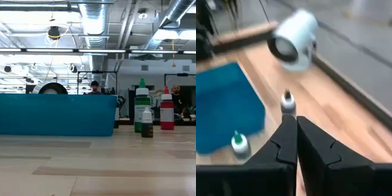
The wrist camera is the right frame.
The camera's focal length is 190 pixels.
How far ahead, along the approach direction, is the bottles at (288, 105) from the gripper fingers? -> About 28.6 centimetres
